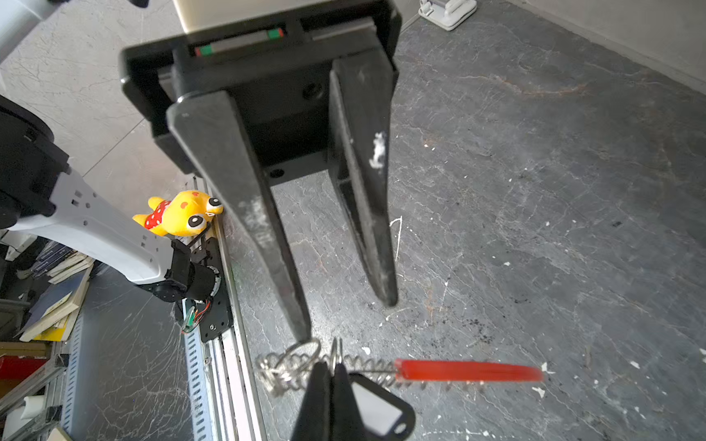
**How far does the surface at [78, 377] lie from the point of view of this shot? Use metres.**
0.584 m

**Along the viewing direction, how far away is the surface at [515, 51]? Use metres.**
0.485 m

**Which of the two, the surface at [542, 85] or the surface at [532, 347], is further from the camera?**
the surface at [542, 85]

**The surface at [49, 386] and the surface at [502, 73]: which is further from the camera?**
the surface at [49, 386]

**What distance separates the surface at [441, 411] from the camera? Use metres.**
0.339 m

